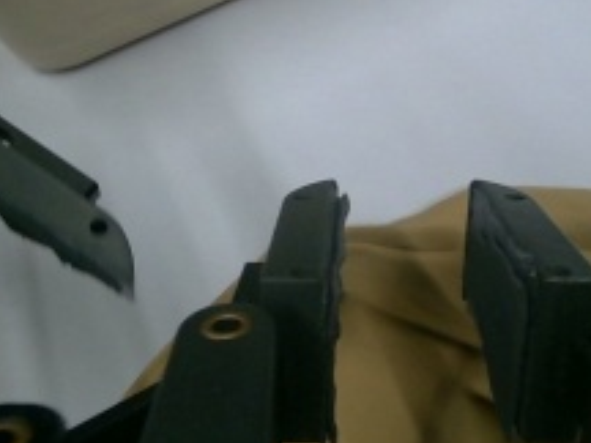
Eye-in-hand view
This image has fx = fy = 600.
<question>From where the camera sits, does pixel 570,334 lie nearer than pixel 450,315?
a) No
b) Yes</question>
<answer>b</answer>
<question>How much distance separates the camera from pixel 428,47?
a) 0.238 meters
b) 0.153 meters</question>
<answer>a</answer>
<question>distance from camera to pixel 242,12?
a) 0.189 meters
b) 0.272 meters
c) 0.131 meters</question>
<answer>b</answer>
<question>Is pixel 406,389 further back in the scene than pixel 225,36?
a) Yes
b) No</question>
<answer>b</answer>
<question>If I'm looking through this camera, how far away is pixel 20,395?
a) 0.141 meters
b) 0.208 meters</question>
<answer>b</answer>
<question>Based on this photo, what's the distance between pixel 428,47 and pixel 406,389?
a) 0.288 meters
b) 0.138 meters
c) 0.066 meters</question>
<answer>b</answer>
